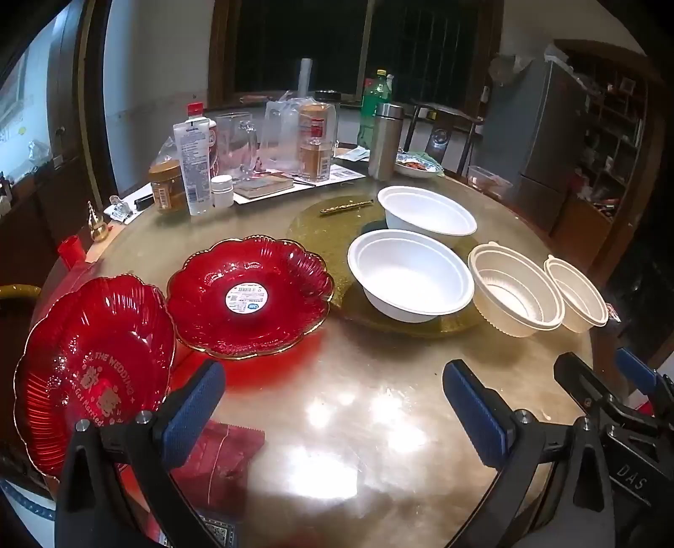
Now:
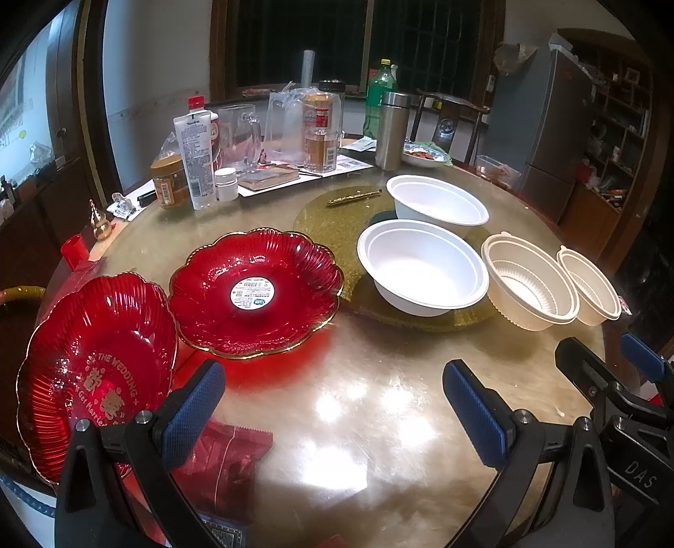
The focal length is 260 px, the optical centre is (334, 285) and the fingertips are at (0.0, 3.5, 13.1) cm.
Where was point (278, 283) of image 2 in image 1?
[271, 289]
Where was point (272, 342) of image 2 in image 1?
[265, 345]
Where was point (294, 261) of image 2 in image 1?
[287, 268]
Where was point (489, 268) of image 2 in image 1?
[475, 276]
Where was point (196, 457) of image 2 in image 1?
[192, 454]
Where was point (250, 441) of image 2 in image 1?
[242, 439]
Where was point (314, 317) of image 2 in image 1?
[306, 321]
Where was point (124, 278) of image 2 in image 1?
[123, 279]
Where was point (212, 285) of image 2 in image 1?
[208, 289]
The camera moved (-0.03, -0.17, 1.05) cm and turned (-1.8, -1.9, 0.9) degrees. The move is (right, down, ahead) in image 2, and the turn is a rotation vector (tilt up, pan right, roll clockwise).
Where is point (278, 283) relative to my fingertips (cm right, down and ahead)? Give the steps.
In image 1: (271, 289)
Lens distortion: small
Corrected for the turn = (271, 289) rotated by (1.8, 1.9, -0.9) degrees = (280, 282)
Disparity in x = 280 - 278 = 2 px, too small to triangulate
Depth: about 24.9 cm
Right of the camera = (x - centre x) * depth / focal length = (278 - 334) * 24.9 / 260 = -5.4 cm
Down from the camera = (y - centre y) * depth / focal length = (283 - 285) * 24.9 / 260 = -0.2 cm
From the fingertips = (right, down, depth) - fingertips = (-5.4, -0.2, 24.9) - (0.0, 3.5, 13.1) = (-5.4, -3.7, 11.8) cm
Is that point where the fingertips would close? no
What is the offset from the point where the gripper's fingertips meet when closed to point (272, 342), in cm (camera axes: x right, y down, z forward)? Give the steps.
In image 1: (265, 345)
Lens distortion: small
Corrected for the turn = (265, 345) rotated by (1.8, 1.9, -0.9) degrees = (275, 337)
Disparity in y = 337 - 342 = -5 px, too small to triangulate
Depth: about 18.2 cm
Right of the camera: about -4.5 cm
Down from the camera: about 4.2 cm
From the fingertips = (right, down, depth) - fingertips = (-4.5, 4.2, 18.2) - (0.0, 3.5, 13.1) = (-4.5, 0.7, 5.1) cm
Is that point where the fingertips would close? no
